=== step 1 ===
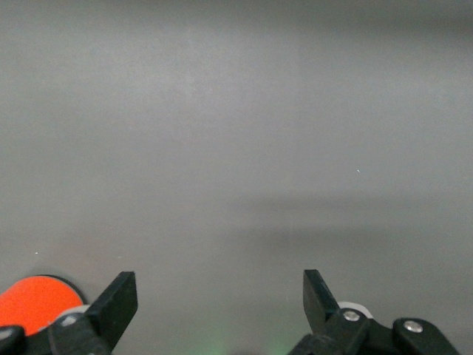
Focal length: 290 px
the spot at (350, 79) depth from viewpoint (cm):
56
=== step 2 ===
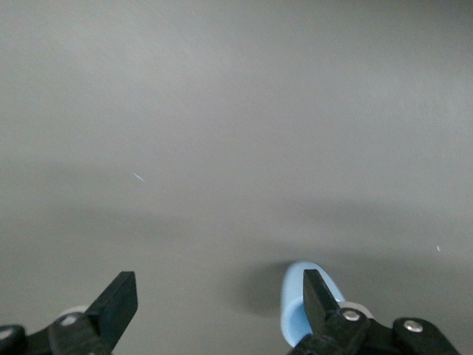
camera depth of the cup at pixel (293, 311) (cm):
34
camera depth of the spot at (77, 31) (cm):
37
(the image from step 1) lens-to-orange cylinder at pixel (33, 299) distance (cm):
62
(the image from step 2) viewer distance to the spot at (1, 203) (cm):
43
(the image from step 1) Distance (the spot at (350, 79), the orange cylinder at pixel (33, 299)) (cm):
81
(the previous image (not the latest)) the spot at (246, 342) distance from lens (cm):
67
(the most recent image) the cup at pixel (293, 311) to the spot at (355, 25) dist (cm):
35
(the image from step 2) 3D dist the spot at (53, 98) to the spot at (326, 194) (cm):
40
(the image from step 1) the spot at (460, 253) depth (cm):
63
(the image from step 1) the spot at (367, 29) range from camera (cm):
54
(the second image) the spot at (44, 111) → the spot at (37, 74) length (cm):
5
